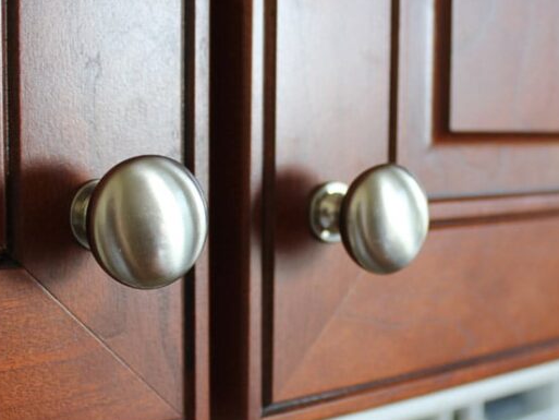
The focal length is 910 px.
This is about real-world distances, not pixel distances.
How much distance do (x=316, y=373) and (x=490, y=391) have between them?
38 centimetres

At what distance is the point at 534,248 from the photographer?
1.40 ft

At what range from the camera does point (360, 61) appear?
348 millimetres

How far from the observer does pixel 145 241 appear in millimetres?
246

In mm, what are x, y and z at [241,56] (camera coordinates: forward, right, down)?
(313, -13, -52)

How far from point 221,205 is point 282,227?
0.08 ft

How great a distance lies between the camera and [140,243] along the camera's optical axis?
0.81ft

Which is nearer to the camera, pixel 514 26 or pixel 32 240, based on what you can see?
pixel 32 240

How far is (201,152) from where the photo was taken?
303 mm

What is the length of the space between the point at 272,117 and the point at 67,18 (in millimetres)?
80

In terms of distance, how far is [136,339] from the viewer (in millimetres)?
292

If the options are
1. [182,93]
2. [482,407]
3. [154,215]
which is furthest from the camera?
[482,407]

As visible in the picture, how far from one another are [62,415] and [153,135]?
9cm

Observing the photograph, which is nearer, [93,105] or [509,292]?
[93,105]

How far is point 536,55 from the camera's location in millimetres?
422

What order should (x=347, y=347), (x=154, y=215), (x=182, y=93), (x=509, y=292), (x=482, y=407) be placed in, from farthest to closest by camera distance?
(x=482, y=407) → (x=509, y=292) → (x=347, y=347) → (x=182, y=93) → (x=154, y=215)

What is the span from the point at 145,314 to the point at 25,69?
0.28ft

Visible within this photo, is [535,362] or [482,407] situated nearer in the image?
[535,362]

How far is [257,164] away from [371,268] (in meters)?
0.05

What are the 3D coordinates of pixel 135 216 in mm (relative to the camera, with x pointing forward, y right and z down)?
(246, -38, 2)

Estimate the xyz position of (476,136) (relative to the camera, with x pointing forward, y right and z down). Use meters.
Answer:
(0.40, 0.09, -0.03)

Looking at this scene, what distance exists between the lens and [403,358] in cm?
37

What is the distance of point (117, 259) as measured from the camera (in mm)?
249
